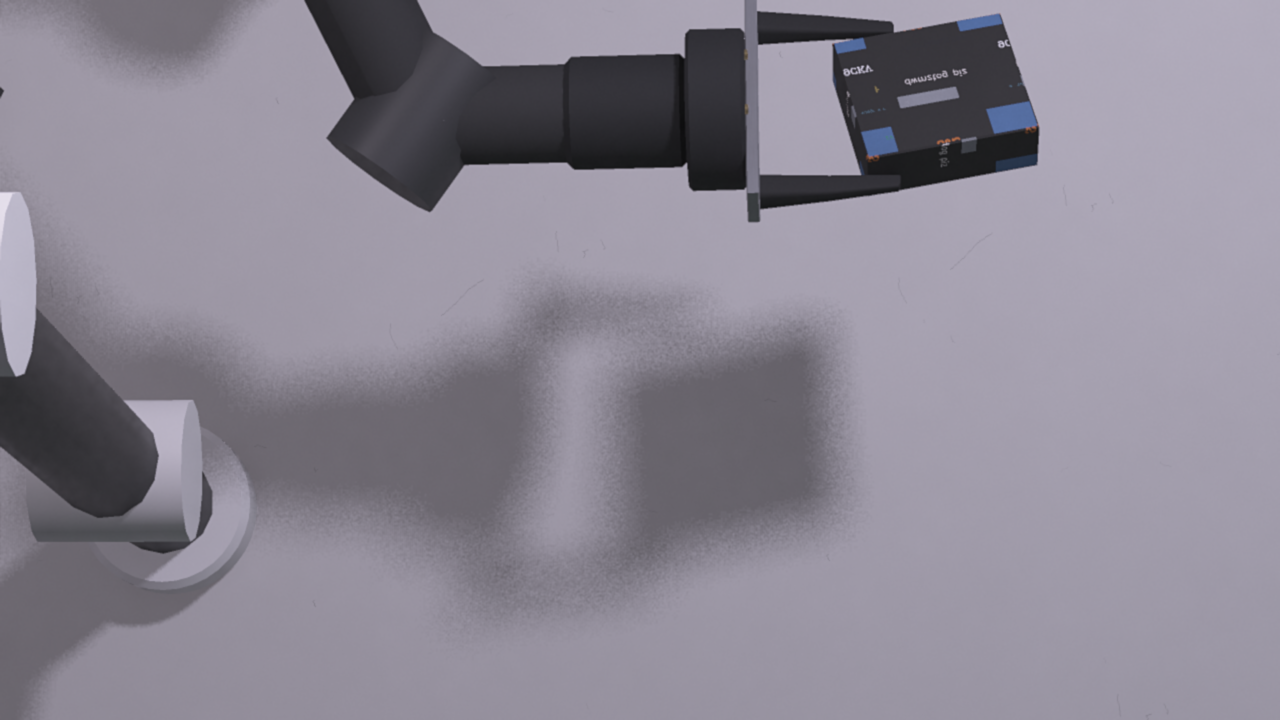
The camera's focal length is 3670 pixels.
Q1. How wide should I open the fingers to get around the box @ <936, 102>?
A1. Roughly 0.09m.

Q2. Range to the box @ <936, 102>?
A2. Roughly 1.72m.

